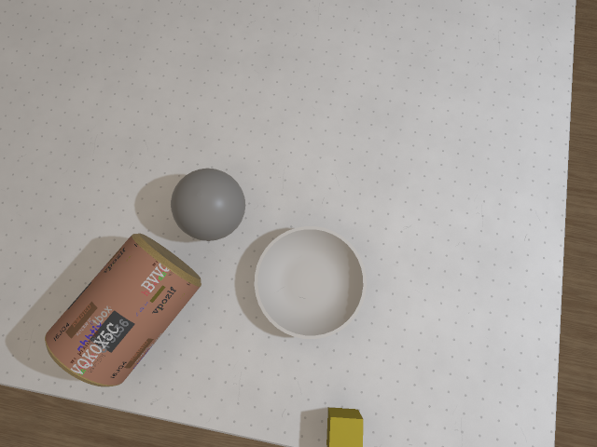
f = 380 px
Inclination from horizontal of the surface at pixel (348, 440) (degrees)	0 deg
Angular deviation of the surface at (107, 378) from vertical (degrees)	31 deg
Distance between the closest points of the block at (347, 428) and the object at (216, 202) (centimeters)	17.8 cm
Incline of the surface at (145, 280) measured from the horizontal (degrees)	14 deg
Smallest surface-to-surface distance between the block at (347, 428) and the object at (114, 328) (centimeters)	15.4 cm
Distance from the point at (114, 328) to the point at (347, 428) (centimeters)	20.2 cm
